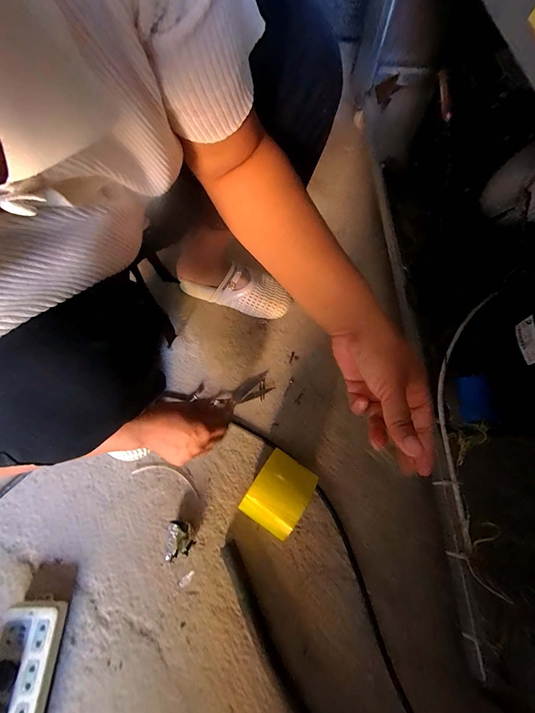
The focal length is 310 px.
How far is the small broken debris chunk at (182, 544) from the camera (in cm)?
49.5
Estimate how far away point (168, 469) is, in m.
0.538
